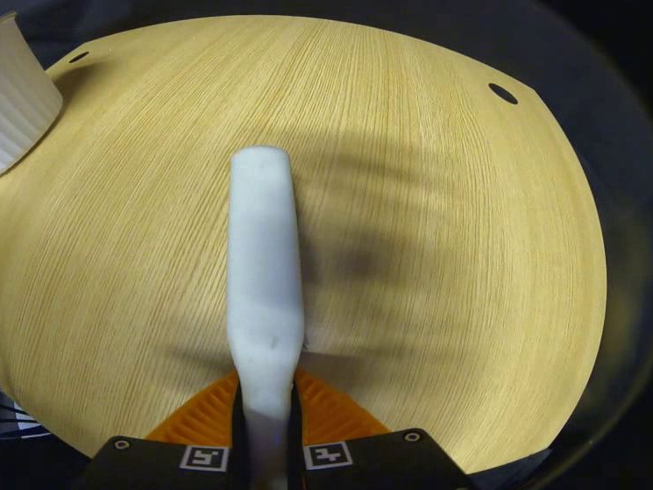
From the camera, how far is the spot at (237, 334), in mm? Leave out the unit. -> 97
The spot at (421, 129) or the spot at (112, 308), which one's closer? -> spot at (112, 308)
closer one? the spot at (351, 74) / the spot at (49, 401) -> spot at (49, 401)
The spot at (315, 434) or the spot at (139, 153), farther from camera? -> spot at (139, 153)
